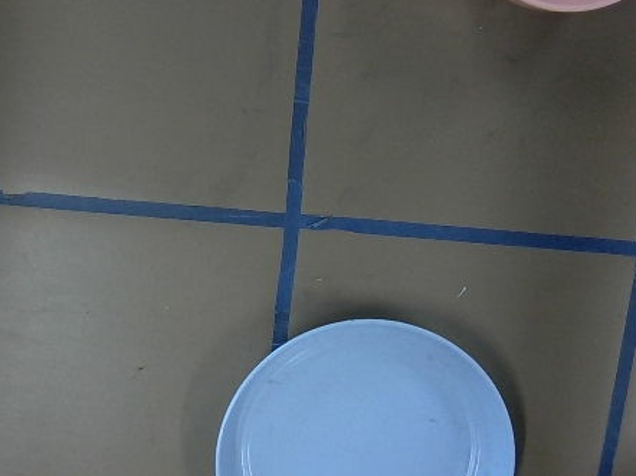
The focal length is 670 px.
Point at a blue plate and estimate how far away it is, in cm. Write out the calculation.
Location: (367, 449)
Opposite edges: (216, 460), (514, 460)
Size in the image = 514 - 216 = 298 px
Physical size ≈ 20.1 cm
Distance = focal length × physical size / size in the image = 670 × 20.1 / 298 = 45.2 cm
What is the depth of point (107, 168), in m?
0.438
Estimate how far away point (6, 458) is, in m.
0.469
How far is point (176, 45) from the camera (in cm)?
42.7
